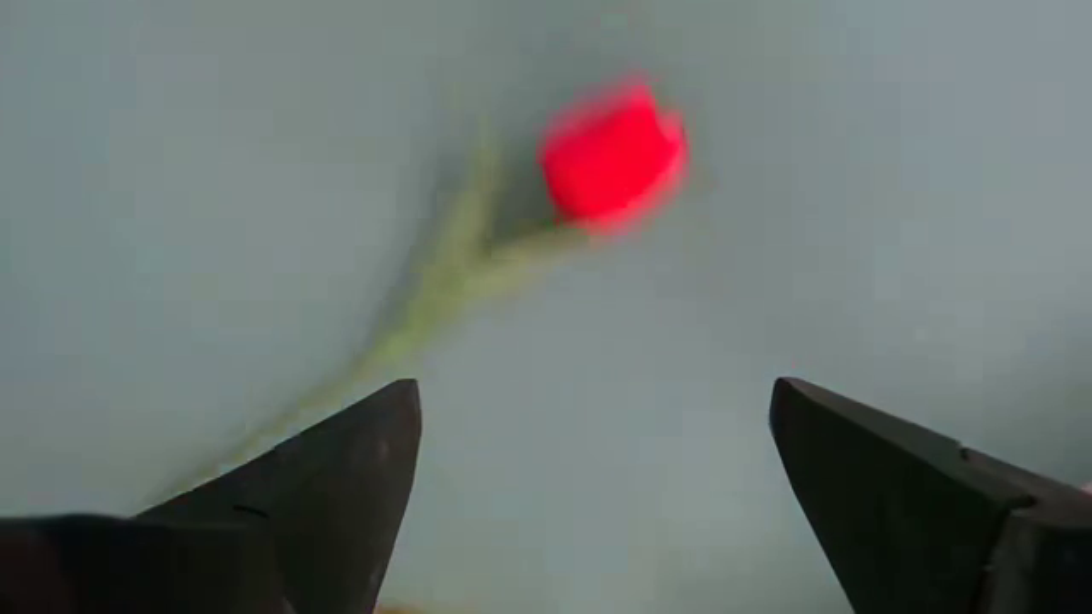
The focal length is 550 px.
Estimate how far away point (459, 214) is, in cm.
19.8
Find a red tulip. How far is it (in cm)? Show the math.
Location: (611, 154)
Edge pixels: (550, 188), (683, 133)
Apparent size = sqrt((683 - 550)^2 + (188 - 133)^2) = 144 px
True size ≈ 4.4 cm
Depth = focal length * true size / apparent size = 550 * 4.4 / 144 = 16.8 cm
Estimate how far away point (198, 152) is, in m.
0.187
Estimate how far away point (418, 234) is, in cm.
20.1
